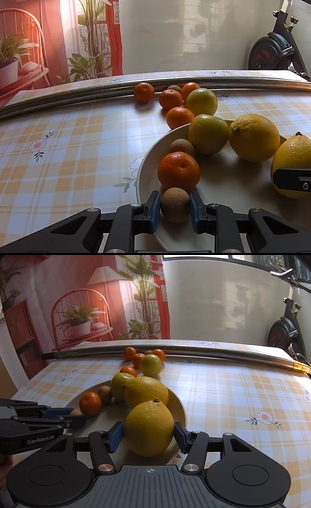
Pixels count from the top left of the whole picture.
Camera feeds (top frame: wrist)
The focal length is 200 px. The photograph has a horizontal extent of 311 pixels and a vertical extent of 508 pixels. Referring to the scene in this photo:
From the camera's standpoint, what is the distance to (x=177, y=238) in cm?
13.6

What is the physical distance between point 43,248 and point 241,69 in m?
1.727

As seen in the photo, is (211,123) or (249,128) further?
(211,123)

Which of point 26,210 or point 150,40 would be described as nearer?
point 26,210

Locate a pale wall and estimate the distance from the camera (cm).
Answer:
(190,19), 126.6 cm

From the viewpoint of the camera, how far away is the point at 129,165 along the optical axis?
0.721 ft

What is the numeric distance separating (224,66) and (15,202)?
1.611 m

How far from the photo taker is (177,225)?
147 millimetres

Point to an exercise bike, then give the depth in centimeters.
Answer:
(280, 50), 99.8 centimeters

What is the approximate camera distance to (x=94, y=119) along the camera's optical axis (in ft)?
1.007

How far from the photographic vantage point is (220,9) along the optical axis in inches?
48.63

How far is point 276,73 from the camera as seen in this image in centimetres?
52.8

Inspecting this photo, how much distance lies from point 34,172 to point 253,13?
1.669 m

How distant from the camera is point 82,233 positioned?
0.068 m

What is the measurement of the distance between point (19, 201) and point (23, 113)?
0.232m

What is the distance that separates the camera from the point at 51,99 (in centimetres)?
34.3

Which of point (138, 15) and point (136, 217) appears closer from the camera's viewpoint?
point (136, 217)

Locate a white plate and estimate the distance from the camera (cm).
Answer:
[230,198], 16.9 cm

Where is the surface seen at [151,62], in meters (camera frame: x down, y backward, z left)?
(-0.477, -1.407, 0.034)

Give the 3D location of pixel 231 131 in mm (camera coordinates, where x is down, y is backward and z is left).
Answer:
(4, -193, -78)
